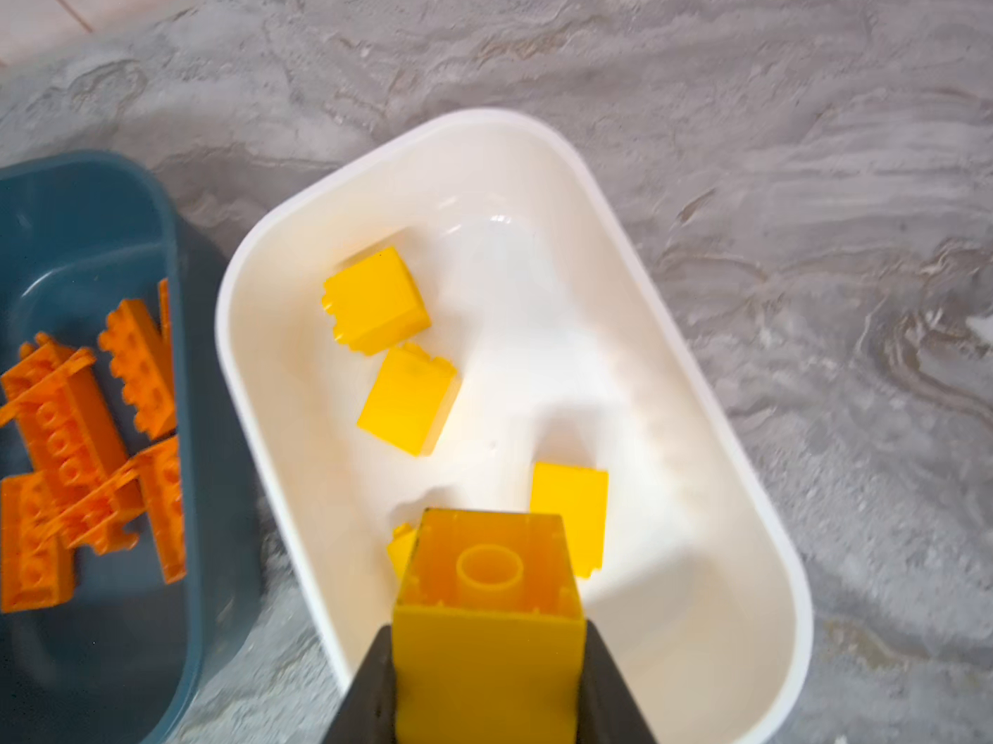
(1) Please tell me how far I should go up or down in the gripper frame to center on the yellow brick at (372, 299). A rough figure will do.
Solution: Up: 2 centimeters.
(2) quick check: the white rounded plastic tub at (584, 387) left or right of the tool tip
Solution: Right.
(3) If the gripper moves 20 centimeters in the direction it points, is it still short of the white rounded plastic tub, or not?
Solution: No.
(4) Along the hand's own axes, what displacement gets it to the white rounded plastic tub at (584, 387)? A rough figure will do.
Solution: Right: 6 centimeters, then down: 2 centimeters, then forward: 15 centimeters.
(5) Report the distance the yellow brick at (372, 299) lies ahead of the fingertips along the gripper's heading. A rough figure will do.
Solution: 15 centimeters.
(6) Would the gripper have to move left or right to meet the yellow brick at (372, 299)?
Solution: Left.
